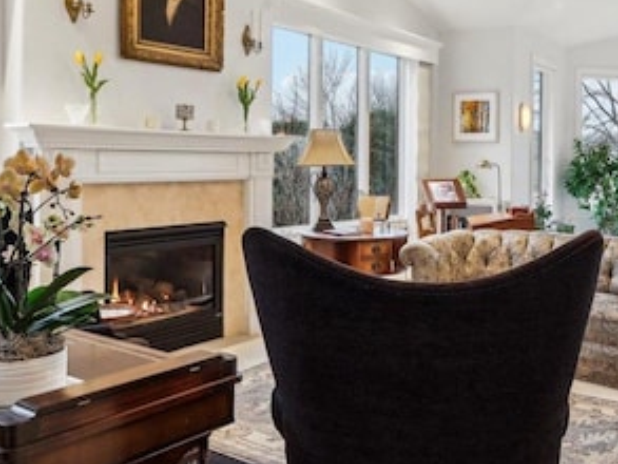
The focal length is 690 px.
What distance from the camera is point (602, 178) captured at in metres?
7.91

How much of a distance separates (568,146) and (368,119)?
128 inches

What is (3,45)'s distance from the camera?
3980 mm

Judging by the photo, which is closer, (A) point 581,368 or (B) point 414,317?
(B) point 414,317

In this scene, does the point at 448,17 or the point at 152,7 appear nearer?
the point at 152,7

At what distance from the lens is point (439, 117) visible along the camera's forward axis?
289 inches

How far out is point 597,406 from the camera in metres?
3.56

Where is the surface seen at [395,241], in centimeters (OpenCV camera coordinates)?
(69, 7, 539)

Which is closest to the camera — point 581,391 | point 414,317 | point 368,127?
point 414,317

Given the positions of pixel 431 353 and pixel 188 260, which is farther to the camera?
pixel 188 260

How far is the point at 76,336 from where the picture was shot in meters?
2.45

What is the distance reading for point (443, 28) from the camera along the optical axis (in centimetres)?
722

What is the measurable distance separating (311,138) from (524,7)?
9.77 ft

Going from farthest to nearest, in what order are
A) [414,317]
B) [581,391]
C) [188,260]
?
1. [188,260]
2. [581,391]
3. [414,317]

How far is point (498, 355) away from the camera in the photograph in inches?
56.6

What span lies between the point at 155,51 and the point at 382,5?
275 cm

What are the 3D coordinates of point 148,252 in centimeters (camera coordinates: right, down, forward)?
(-95, 10, 460)

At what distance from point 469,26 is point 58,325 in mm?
6195

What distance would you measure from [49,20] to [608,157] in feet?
21.1

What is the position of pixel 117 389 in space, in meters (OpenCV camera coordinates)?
(-0.43, 0.36, 1.78)

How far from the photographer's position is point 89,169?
412cm

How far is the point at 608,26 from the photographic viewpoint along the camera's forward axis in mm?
7678

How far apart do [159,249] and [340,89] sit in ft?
7.93
